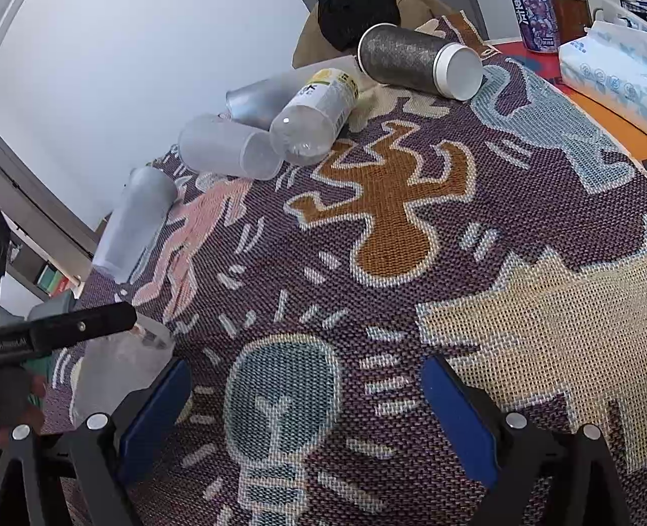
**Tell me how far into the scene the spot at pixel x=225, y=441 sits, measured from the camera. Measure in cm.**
The distance between the lens and the spot at pixel x=225, y=441 is 15.7 cm.

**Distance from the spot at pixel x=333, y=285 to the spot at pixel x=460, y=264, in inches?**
In the real scene, the spot at pixel x=460, y=264 and the spot at pixel x=333, y=285 are separated by 3.2 in, point to point.

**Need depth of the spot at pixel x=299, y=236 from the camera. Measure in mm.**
The spot at pixel x=299, y=236 sits 232 mm from the camera.

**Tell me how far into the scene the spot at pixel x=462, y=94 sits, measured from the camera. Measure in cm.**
The z-distance from the camera to the spot at pixel x=462, y=94 is 25.6 cm.

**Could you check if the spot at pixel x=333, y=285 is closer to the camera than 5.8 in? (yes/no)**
No

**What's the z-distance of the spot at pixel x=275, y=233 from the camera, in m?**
From the lens, the spot at pixel x=275, y=233 is about 0.257 m away.

